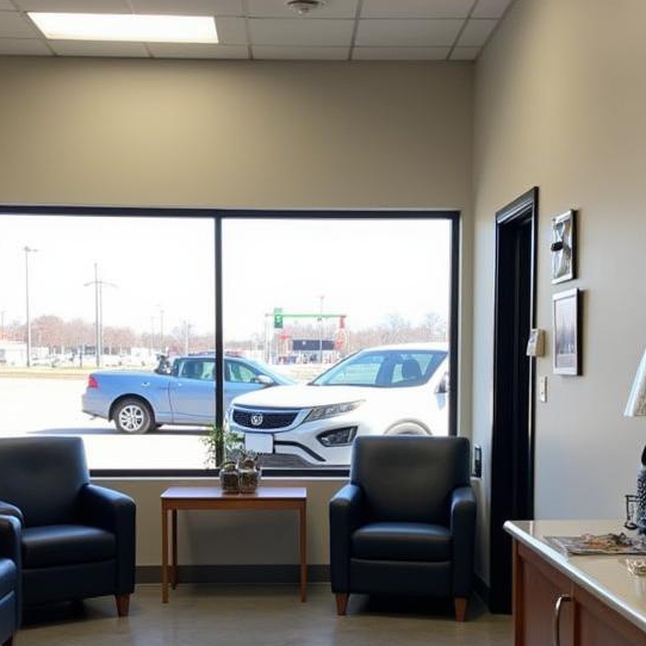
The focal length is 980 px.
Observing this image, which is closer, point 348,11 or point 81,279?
point 348,11

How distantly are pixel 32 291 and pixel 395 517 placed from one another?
260 cm

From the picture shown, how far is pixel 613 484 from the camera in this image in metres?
3.26

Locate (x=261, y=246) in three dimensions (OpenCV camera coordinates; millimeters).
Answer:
(-379, -468, 6153)

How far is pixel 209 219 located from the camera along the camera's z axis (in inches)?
240

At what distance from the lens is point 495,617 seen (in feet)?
16.6

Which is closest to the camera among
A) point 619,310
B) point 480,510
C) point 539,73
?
point 619,310

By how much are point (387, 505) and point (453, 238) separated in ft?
5.68

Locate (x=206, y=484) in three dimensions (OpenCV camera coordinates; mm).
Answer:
(-700, 975, 5868)

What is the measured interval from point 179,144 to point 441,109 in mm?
1576

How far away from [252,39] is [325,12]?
0.63m

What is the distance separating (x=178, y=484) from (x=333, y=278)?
1590 mm

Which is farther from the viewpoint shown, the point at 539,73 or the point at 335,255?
the point at 335,255

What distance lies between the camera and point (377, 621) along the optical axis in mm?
4953

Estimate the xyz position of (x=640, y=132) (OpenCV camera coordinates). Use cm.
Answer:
(98, -58, 309)

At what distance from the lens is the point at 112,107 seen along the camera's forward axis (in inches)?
233

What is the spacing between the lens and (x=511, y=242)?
5.18 metres

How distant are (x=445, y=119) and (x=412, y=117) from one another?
193mm

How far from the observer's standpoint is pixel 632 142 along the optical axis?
10.4 feet

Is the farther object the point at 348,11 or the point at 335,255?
the point at 335,255

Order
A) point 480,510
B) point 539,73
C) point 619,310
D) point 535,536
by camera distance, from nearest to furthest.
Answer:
point 535,536, point 619,310, point 539,73, point 480,510

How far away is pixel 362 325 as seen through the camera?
20.2ft

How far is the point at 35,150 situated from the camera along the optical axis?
5.91 metres
